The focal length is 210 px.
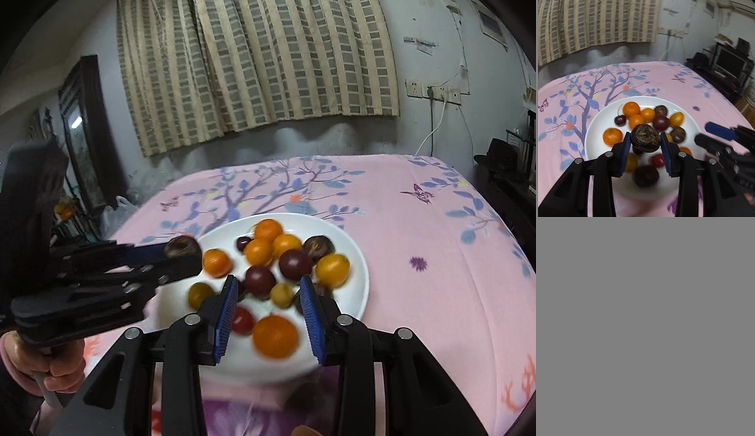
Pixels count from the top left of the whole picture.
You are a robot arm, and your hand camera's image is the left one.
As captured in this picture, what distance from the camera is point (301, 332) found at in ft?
0.592

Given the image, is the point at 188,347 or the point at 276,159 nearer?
the point at 188,347

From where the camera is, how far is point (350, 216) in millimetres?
328

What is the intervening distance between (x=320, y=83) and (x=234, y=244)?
805 millimetres

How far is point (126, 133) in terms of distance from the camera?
3.754 feet

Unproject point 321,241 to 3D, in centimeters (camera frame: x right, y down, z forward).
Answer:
(6.8, 2.9, 25.5)

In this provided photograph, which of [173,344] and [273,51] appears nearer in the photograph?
[173,344]

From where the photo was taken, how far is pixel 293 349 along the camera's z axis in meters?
0.151

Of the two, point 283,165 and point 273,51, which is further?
point 273,51

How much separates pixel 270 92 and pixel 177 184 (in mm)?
584

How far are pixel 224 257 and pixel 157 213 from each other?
0.337 m

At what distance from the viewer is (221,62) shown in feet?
2.187

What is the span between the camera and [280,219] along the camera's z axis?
324 mm

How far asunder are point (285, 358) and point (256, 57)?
1023 mm

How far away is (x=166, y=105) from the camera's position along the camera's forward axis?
0.929 m

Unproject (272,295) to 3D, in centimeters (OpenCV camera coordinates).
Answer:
(0.5, 8.0, 20.4)

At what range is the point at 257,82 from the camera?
2.446 ft

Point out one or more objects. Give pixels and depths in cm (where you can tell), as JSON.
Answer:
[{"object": "dark cabinet", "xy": [82, 134]}, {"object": "red tomato", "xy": [243, 321], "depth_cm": 18.1}, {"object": "checked curtain", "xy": [254, 66], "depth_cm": 72.5}, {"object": "pink tablecloth", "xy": [436, 251], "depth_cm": 21.3}]
